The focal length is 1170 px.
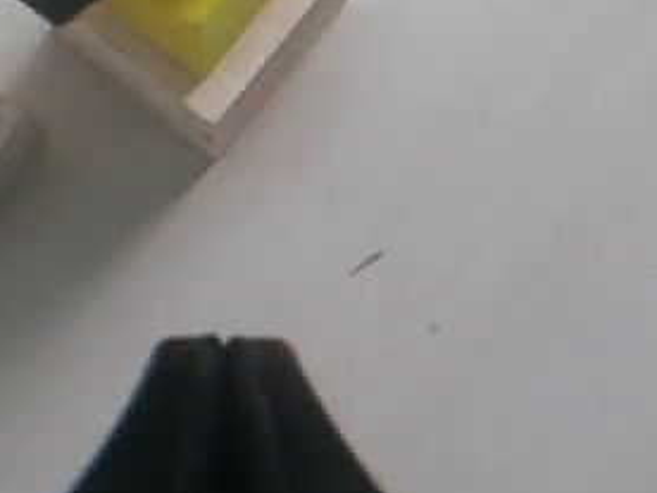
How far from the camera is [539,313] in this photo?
42.7 centimetres

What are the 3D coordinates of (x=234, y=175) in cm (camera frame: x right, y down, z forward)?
(-3.4, -2.6, 42.1)

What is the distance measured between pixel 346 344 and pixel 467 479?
6.1 centimetres

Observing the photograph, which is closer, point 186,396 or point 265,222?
point 186,396

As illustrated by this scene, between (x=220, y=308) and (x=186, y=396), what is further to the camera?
(x=220, y=308)

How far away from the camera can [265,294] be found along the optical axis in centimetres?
41.9

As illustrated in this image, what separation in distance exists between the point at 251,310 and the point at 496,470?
9.9 cm

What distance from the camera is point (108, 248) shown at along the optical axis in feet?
1.362

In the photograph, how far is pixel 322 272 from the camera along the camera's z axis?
421 millimetres

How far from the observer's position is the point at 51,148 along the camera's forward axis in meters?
0.416

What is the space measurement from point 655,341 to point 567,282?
36 millimetres

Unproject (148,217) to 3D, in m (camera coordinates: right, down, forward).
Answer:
(-0.064, -0.010, 0.417)

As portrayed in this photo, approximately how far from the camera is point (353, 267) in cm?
42.2

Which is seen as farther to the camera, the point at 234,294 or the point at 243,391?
the point at 234,294

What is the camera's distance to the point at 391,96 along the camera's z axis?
1.404 feet

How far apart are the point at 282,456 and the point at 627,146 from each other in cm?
36.1

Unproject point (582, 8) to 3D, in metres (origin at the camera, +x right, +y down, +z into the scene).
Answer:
(0.093, -0.088, 0.436)

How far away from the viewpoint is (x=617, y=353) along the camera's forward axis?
0.428 metres

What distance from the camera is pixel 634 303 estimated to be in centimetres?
43.0

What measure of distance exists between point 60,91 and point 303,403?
33.7 cm

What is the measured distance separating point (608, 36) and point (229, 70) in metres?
0.165
